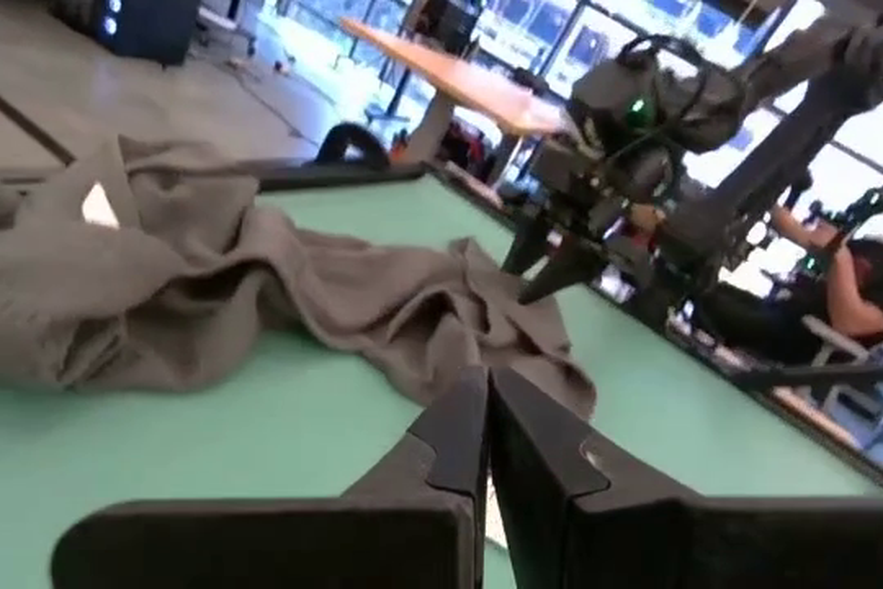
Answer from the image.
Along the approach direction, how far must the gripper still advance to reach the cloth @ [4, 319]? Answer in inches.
3.4 in
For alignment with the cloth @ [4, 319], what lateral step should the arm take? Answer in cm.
17.3 cm left
